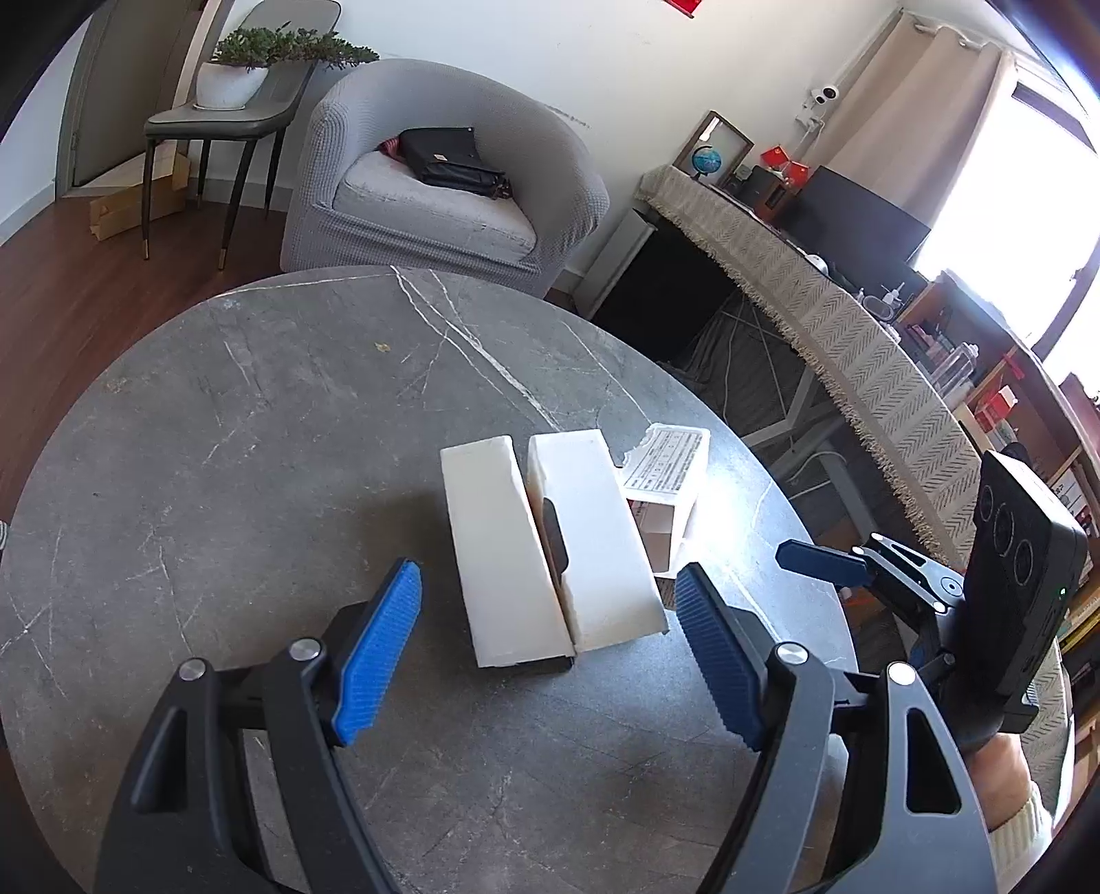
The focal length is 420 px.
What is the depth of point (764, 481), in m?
0.321
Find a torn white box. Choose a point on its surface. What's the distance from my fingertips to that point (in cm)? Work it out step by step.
Where the fingertips would meet: pixel (545, 565), depth ≈ 13.1 cm
Torn white box: pixel (509, 597), depth ≈ 11.8 cm
Ahead = object depth − fingertip depth = 11.8 − 13.1 = -1.3 cm
Right of the fingertips ≈ -1.0 cm
Down from the fingertips ≈ 0.6 cm
Straight-line distance = √(ahead² + right² + down²) = √((-1.3)² + (-1.0)² + 0.6²) = 1.7 cm
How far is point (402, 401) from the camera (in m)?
0.185
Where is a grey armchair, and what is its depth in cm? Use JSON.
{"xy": [361, 206], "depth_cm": 71.4}
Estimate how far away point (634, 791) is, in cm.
11.8
